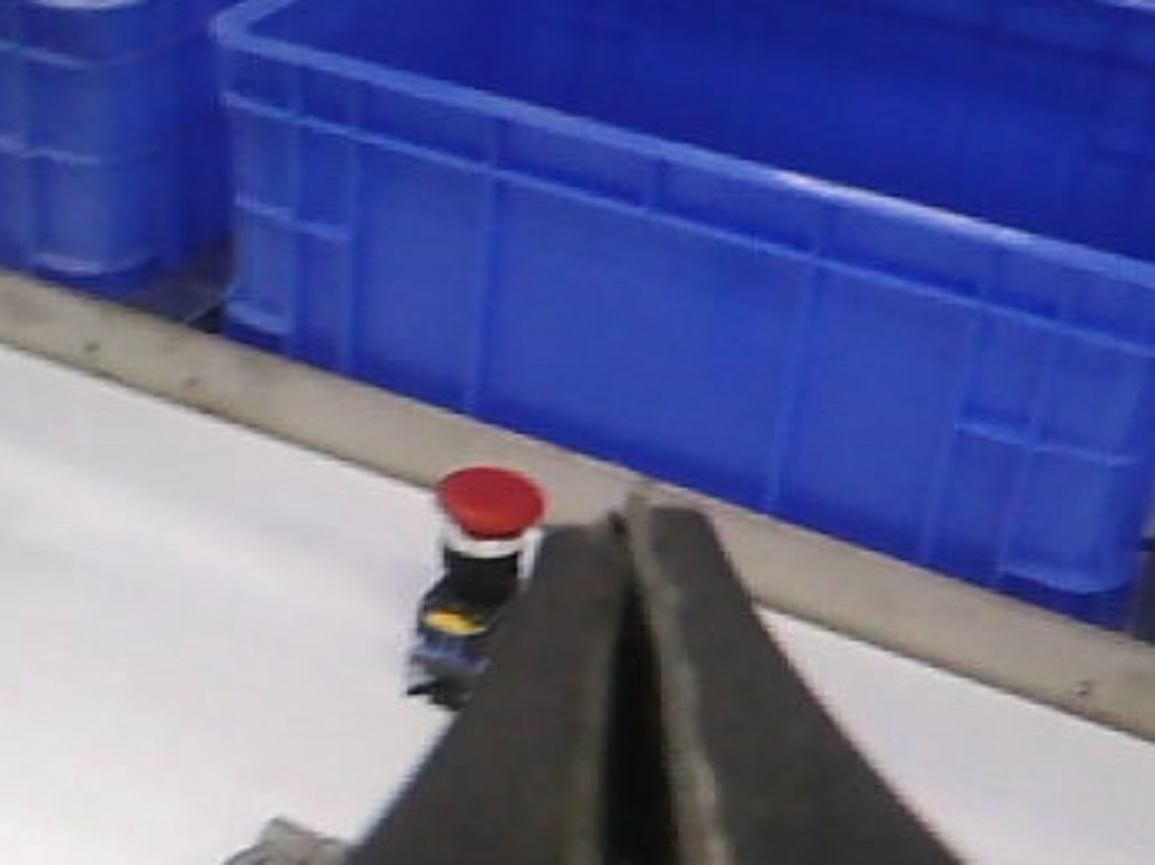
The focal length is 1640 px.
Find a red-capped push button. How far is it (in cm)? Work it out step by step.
Pixel: (492, 505)
Edges: (442, 504), (545, 504)
Size in the image = 545 - 442 = 103 px
True size ~ 3.5 cm
Depth = focal length * true size / size in the image = 1640 * 3.5 / 103 = 55.7 cm
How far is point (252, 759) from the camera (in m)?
0.531
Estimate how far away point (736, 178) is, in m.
0.618
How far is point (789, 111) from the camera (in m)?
0.923
